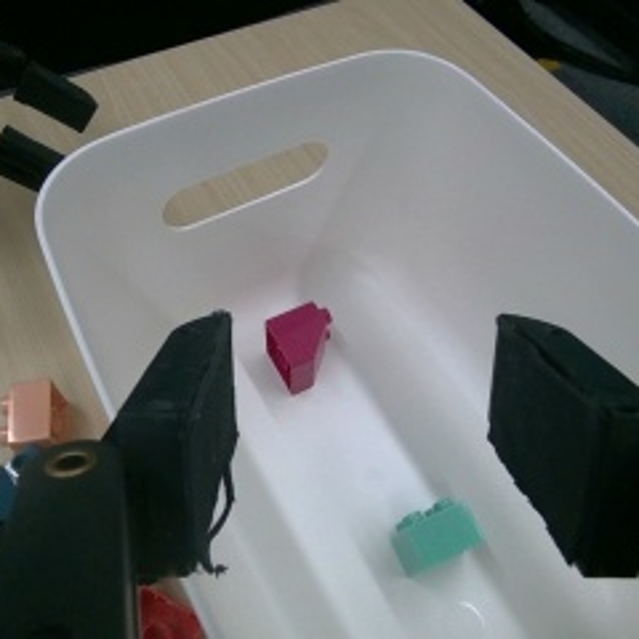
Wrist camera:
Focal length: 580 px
| length estimate for the teal brick (m) | 0.037 |
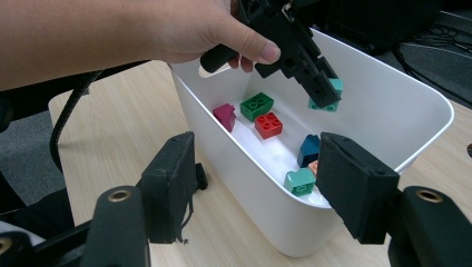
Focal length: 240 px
| length estimate for the green brick located at (256, 105) (m) | 0.055 |
